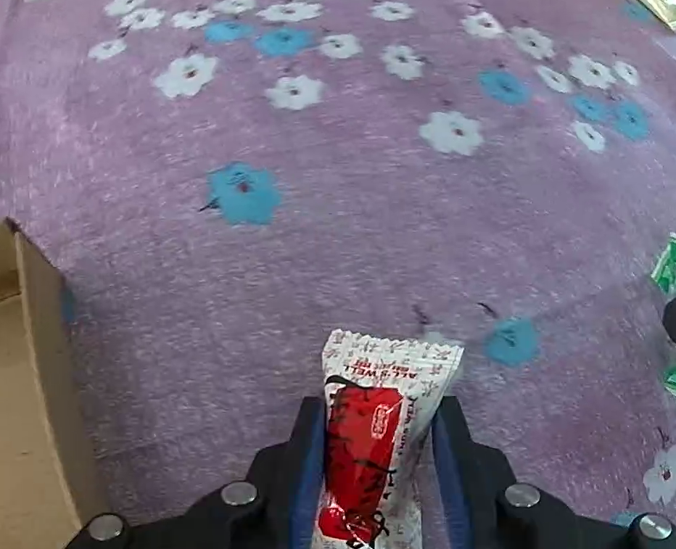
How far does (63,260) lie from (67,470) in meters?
0.08

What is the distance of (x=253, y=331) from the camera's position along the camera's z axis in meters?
0.14

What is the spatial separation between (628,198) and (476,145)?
7.5cm

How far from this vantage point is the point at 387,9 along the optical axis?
0.623 feet

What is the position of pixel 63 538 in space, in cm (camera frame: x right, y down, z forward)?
(-9.1, 8.1, 10.4)

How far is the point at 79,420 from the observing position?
0.12 m

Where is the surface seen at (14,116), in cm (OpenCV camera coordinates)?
(-15.2, -7.5, 15.8)

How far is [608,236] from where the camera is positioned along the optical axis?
0.515ft

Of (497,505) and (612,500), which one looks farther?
(612,500)

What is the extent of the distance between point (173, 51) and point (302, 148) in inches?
3.31

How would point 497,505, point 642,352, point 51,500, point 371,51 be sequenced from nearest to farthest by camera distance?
point 497,505 < point 51,500 < point 642,352 < point 371,51

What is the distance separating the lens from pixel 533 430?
130 millimetres

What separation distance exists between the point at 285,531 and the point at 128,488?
7.6cm

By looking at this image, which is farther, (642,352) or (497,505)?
(642,352)

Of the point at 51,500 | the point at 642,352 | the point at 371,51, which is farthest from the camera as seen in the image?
the point at 371,51

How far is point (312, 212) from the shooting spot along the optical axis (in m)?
0.15

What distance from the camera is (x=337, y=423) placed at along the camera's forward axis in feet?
0.36

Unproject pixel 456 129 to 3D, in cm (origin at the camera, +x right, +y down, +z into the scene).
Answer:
(4.6, -5.8, 16.7)

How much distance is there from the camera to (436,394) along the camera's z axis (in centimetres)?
11.8

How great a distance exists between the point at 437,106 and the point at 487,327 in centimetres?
9.1

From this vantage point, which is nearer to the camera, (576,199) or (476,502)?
(476,502)

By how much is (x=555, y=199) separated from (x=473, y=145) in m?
0.04

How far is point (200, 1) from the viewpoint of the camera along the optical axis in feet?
0.62
